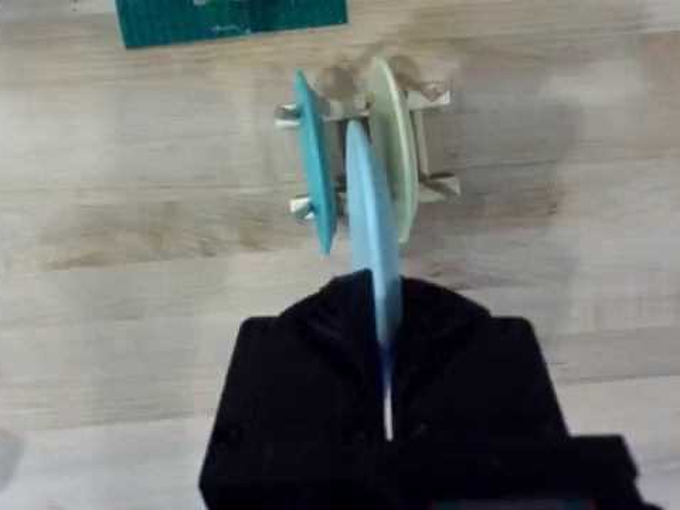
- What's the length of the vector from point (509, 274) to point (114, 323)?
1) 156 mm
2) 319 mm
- 2
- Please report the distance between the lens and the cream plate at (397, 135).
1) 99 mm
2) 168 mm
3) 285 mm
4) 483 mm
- 3
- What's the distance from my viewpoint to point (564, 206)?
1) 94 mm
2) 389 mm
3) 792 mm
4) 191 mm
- 2
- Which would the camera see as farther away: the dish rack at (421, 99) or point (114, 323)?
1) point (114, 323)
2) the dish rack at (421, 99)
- 1
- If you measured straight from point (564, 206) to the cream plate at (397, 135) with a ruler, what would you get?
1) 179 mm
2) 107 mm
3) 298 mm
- 1
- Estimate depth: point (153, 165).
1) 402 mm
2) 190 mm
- 1
